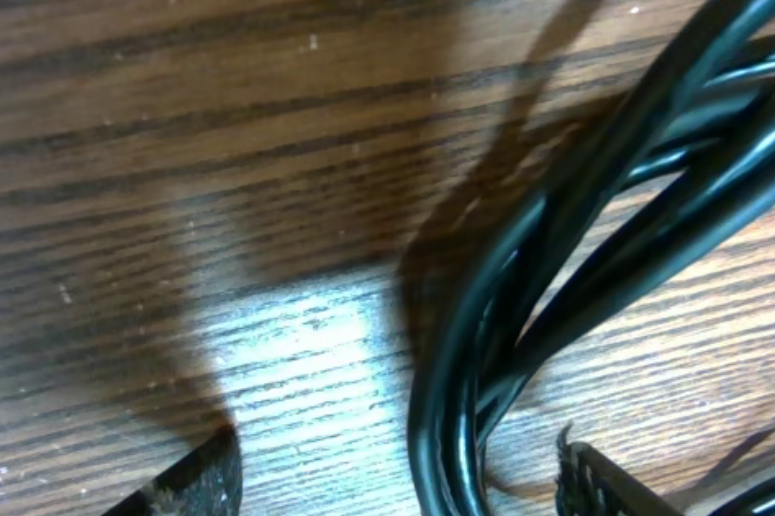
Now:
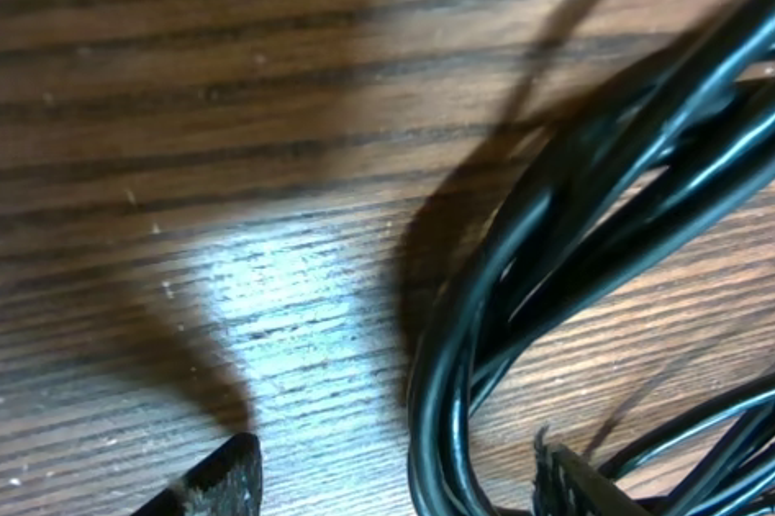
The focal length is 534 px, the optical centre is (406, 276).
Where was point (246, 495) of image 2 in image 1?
on the gripper
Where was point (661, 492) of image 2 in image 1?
out of view
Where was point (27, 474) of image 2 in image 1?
out of view
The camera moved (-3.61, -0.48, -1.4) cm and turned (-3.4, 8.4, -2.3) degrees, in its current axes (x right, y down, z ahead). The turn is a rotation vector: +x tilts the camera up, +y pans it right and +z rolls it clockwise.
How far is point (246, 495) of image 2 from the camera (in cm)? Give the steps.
Same point in image 1: it moves with the camera, so can't triangulate
Depth by eye ≈ 8.6 cm
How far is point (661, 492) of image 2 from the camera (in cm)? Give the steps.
Same point in image 1: out of view, so can't triangulate
Depth by eye ≈ 16.6 cm
